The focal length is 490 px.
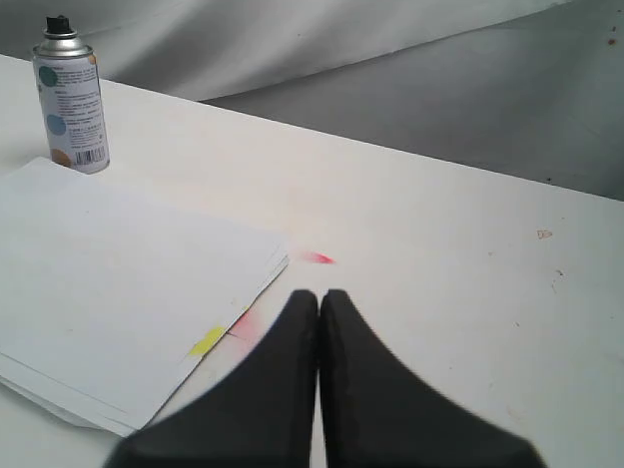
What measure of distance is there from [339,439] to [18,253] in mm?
455

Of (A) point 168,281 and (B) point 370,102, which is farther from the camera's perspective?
(B) point 370,102

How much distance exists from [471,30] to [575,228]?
1.465 feet

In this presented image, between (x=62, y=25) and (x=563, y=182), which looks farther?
(x=563, y=182)

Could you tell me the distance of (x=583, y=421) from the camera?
1.130ft

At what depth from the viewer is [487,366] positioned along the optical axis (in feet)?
1.24

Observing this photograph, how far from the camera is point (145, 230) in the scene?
19.02 inches

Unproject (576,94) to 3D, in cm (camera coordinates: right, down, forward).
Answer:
(46.9, -24.8, 87.2)

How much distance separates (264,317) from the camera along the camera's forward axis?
1.302 ft

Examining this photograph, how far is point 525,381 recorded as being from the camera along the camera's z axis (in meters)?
0.37

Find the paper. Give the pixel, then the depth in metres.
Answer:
(114, 294), 0.401 metres

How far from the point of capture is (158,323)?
0.38 meters

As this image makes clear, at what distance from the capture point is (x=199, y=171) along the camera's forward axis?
0.60 m

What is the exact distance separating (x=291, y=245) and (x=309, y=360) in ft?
1.31

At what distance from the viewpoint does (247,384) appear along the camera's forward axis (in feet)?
0.24

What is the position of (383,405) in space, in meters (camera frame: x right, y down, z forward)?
(0.010, 0.023, 0.068)

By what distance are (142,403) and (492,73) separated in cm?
81.3

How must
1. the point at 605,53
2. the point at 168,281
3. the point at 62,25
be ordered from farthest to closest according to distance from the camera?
the point at 605,53 > the point at 62,25 > the point at 168,281

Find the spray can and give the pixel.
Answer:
[72,98]
